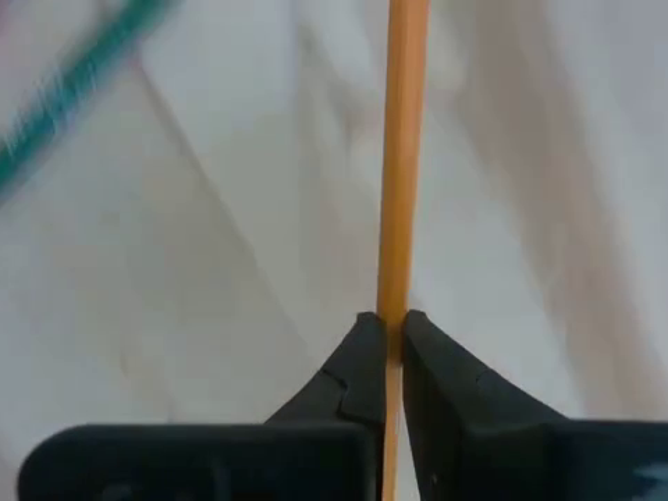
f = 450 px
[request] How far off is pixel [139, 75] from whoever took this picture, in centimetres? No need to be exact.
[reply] 13
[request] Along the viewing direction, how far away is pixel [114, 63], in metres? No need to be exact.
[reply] 0.13
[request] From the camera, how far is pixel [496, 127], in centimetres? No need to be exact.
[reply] 15
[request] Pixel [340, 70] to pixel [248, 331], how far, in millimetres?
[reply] 87
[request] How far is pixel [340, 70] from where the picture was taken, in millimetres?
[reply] 138
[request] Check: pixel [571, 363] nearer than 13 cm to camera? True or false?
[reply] False
